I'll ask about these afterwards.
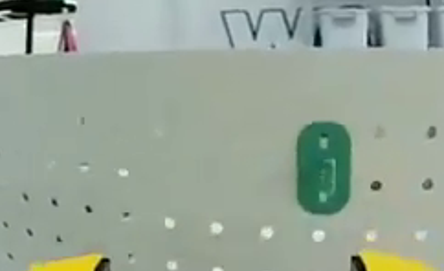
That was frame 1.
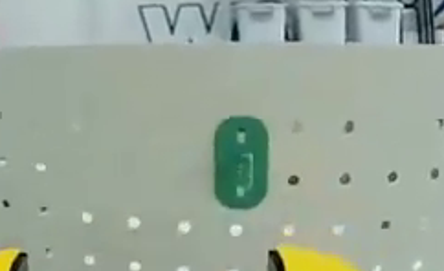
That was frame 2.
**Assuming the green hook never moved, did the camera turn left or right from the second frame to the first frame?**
Left

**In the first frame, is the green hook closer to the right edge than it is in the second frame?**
Yes

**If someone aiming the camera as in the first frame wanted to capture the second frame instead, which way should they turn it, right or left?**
Right

